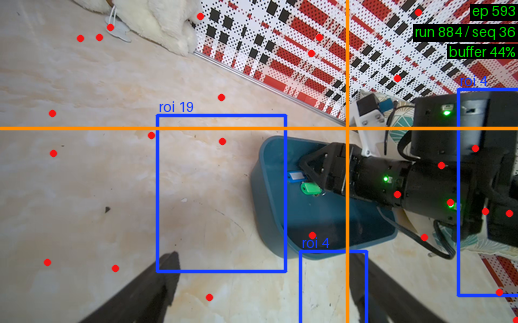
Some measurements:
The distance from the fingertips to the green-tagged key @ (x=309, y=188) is 25.0cm.
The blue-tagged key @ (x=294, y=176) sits 24.2cm from the gripper's fingertips.
